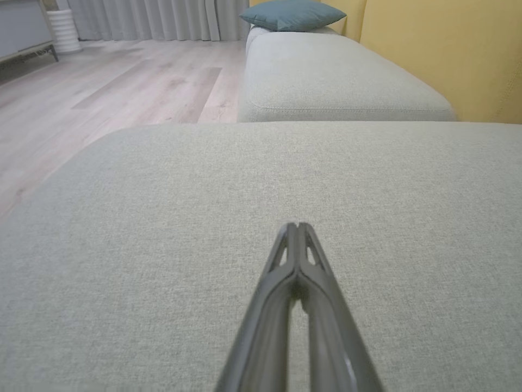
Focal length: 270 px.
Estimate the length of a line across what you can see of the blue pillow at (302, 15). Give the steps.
Real size ≈ 64.8 cm
Edge pixels: (240, 15), (346, 15)
Size in the image = 346 − 240 = 106 px
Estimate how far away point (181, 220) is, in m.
0.252
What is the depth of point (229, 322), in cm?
18.4
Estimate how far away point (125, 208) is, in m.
0.265
